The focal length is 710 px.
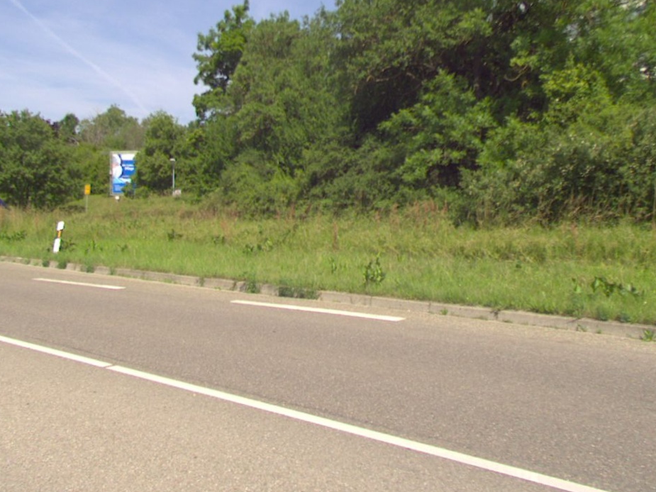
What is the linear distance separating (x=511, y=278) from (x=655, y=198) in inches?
252

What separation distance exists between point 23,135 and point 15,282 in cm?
5802

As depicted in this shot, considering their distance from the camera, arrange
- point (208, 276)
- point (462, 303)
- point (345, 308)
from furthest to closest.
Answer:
point (208, 276) > point (345, 308) > point (462, 303)

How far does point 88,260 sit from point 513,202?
10.6 meters

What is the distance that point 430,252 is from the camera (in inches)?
534

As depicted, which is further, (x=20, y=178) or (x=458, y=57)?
(x=20, y=178)

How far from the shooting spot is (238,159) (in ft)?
98.8

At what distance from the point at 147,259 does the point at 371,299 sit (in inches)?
327

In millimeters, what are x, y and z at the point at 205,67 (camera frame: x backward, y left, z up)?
(-40816, 7251, 10234)

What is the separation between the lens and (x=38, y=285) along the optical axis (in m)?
13.8

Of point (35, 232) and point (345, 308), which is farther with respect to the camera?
point (35, 232)

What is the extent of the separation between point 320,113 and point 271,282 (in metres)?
18.5

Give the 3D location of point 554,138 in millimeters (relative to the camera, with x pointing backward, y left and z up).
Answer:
(-17051, -5325, 2483)

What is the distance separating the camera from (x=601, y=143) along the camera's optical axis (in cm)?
1615

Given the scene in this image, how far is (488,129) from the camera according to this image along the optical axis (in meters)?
22.3

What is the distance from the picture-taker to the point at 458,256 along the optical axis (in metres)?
13.2

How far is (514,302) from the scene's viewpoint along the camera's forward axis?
30.6 ft

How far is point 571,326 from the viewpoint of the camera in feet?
27.6

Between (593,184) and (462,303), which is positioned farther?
(593,184)

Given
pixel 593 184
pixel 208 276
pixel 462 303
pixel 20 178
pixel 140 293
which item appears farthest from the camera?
pixel 20 178

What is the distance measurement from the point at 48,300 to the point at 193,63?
3300 centimetres

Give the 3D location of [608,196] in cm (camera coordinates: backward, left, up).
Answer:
(-1630, -625, 109)

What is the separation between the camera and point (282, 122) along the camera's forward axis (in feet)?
94.2
